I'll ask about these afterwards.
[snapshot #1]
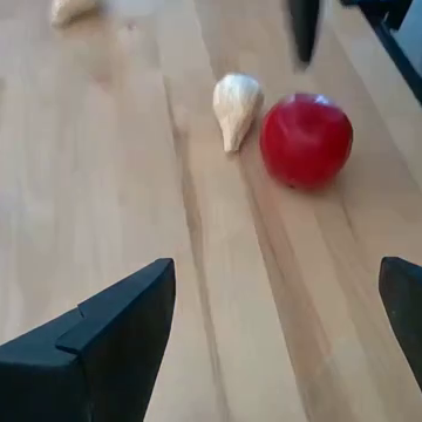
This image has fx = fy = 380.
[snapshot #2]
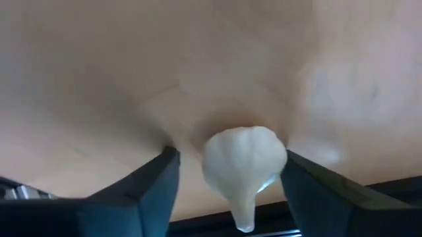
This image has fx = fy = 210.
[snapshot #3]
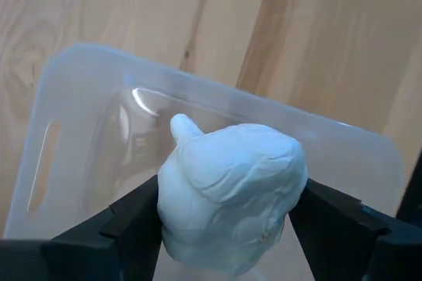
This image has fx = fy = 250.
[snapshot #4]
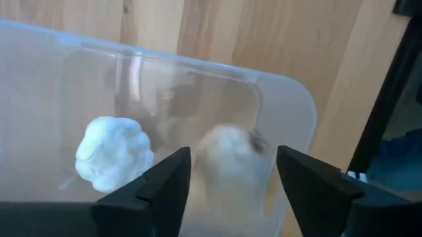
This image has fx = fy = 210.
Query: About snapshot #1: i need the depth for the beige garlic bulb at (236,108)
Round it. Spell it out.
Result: thirty centimetres
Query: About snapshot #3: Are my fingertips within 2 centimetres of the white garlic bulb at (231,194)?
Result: no
